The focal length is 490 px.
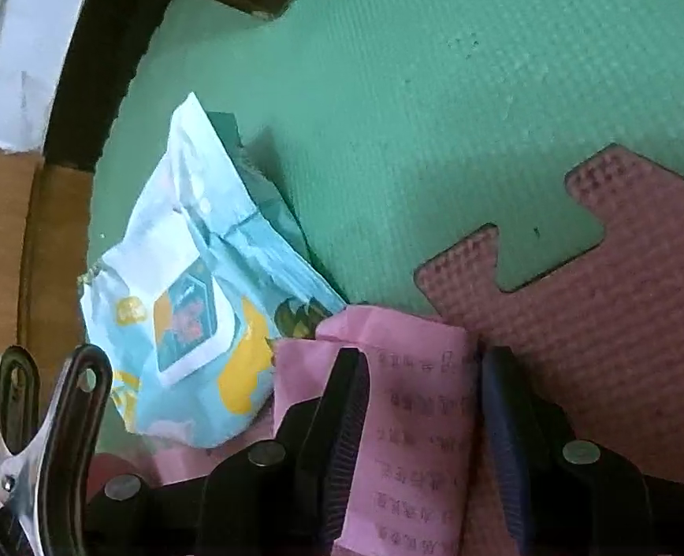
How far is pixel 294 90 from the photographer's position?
23.2 cm

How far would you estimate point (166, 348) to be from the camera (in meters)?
0.27

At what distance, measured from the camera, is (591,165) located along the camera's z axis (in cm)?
10.9

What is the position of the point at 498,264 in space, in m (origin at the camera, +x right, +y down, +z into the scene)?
(0.043, -0.004, 0.130)

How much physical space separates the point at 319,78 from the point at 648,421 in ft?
0.64

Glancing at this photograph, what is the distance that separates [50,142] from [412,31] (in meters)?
0.86

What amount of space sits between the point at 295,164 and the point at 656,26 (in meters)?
0.17

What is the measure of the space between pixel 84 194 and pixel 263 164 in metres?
0.77

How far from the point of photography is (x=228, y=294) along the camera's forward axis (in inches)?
8.27

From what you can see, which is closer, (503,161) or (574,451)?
(574,451)

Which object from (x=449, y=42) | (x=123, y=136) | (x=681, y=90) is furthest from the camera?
(x=123, y=136)

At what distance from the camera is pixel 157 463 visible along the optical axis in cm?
37.6

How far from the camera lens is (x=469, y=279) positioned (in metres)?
0.14

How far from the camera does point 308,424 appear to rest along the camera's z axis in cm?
10.1

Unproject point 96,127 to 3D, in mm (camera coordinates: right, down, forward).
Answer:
(-459, -256, 776)

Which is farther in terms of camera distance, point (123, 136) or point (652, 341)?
point (123, 136)

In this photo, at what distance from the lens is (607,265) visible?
104mm

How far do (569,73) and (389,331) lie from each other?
0.09 meters

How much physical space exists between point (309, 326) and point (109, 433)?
20.57 inches

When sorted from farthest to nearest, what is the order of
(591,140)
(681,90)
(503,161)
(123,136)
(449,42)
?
(123,136)
(449,42)
(503,161)
(591,140)
(681,90)

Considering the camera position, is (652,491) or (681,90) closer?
(652,491)

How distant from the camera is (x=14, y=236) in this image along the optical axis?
27.90 inches

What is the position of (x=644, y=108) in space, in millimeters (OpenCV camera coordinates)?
(73, -41, 97)
